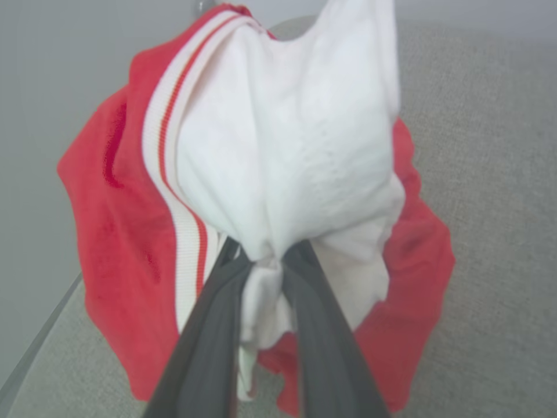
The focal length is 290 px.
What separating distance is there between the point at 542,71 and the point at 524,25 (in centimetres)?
21.3

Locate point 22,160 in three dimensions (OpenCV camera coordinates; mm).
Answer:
(-360, -68, 386)

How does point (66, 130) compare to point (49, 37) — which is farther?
point (66, 130)

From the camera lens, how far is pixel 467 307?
15.0cm

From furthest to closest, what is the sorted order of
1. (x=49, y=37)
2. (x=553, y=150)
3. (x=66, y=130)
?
(x=66, y=130) → (x=49, y=37) → (x=553, y=150)

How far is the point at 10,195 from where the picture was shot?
38.9cm

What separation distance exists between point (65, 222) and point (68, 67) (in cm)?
24.6

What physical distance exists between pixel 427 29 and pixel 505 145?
146 mm

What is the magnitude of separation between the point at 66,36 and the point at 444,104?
1.546ft

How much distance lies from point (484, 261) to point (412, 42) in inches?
8.06

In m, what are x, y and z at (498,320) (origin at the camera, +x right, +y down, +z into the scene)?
(0.115, 0.058, 0.144)

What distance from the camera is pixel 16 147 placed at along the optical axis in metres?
0.374

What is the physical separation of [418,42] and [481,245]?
193 millimetres

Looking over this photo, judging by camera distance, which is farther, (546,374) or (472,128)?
(472,128)

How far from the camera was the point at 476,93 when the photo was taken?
0.207 m

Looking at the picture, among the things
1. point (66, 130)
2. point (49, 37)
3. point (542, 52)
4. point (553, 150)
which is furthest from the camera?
point (66, 130)

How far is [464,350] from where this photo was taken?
14.3cm

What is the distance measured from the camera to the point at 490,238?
0.161 meters

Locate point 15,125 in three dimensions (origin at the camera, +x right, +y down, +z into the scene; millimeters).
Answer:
(-351, -112, 363)

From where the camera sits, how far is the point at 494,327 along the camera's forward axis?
0.144 m

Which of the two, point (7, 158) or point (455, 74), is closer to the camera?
point (455, 74)

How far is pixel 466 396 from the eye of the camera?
0.445 ft

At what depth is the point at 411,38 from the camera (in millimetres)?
252
